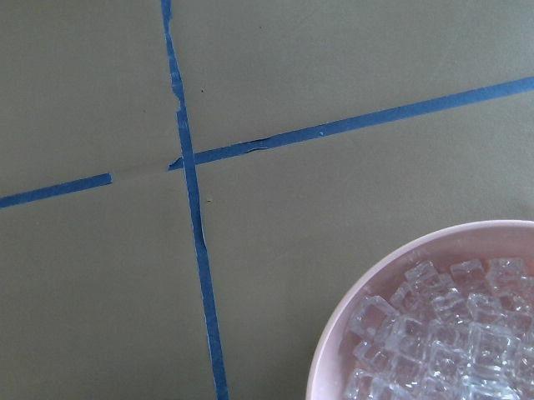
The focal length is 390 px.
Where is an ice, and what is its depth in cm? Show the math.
Location: (375, 316)
Endpoints: (361, 337), (386, 302)
Apparent size = √((386 - 361)² + (337 - 302)²) = 43 px
True size ≈ 2.9 cm
Distance = focal length · true size / apparent size = 390 · 2.9 / 43 = 26.3 cm
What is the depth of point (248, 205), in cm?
31.8
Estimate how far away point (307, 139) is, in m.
0.316
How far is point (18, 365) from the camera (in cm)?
33.5
